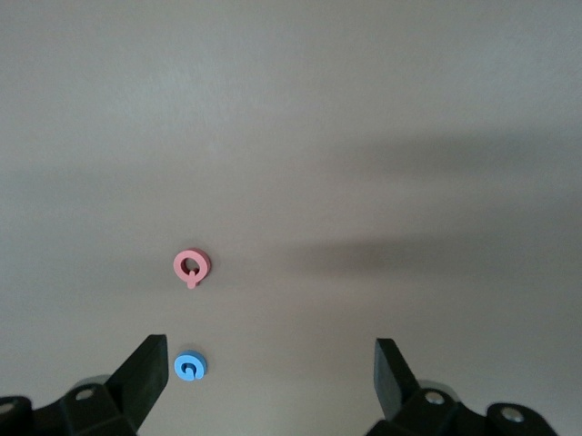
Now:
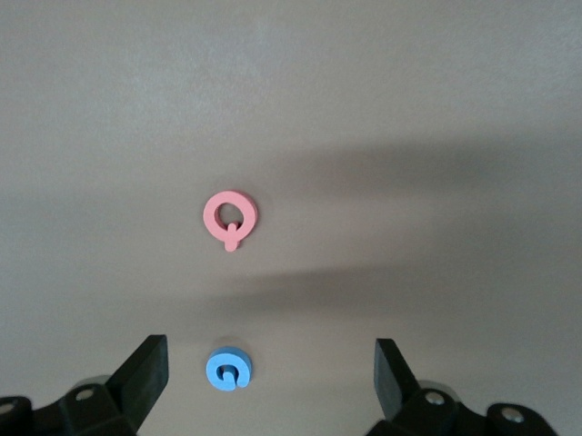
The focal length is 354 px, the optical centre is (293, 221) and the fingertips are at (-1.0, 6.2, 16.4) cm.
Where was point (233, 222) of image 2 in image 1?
[193, 270]
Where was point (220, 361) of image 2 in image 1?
[183, 360]
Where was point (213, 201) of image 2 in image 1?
[179, 256]
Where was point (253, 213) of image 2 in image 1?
[206, 265]
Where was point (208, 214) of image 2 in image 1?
[176, 264]
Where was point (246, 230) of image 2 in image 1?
[202, 275]
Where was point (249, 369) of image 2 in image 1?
[204, 366]
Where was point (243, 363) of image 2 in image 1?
[199, 362]
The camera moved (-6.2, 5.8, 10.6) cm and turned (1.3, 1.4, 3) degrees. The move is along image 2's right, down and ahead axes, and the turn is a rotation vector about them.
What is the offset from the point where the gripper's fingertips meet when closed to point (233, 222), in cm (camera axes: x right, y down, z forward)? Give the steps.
In image 1: (193, 270)
Lens distortion: small
Without the rotation = (193, 270) rotated by (-1.3, -1.4, -3) degrees = (186, 284)
Parallax in y = 284 − 222 = 62 px
Pixels from centre = 284 − 221 = 63 px
Depth = (focal length × move down − pixels from centre × move ahead) ÷ parallax = (354 × 5.8 − 63 × 10.6) ÷ 62 = (2053.2 − 667.8) ÷ 62 = 1385.4 ÷ 62 = 22.3 cm
Right of the camera = (x − centre x) × depth ÷ focal length = (233 − 293) × 22.3 ÷ 354 = -3.8 cm
Down from the camera = (y − centre y) × depth ÷ focal length = (222 − 221) × 22.3 ÷ 354 = 0.1 cm
Offset = (right, down, depth) − fingertips = (-3.8, 0.1, 22.3) − (-1.0, 6.2, 16.4) = (-2.8, -6.1, 5.9) cm
Would the fingertips close on that exact spot? no
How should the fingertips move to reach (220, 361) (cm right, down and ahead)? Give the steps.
In image 1: (183, 360)
Lens distortion: small
Without the rotation = (183, 360) rotated by (-1.3, -1.4, -3) degrees = (180, 376)
Parallax in x = 180 − 220 = -40 px
Pixels from centre = 180 − 293 = -113 px
Depth = (focal length × move right − pixels from centre × move ahead) ÷ parallax = (354 × (-6.2) − (-113) × 10.6) ÷ (-40) = (-2194.8 − (-1197.8)) ÷ (-40) = -997 ÷ (-40) = 24.9 cm
Right of the camera = (x − centre x) × depth ÷ focal length = (220 − 293) × 24.9 ÷ 354 = -5.1 cm
Down from the camera = (y − centre y) × depth ÷ focal length = (361 − 221) × 24.9 ÷ 354 = 9.8 cm
Offset = (right, down, depth) − fingertips = (-5.1, 9.8, 24.9) − (-1.0, 6.2, 16.4) = (-4.1, 3.6, 8.5) cm
Would the fingertips close on that exact spot? no
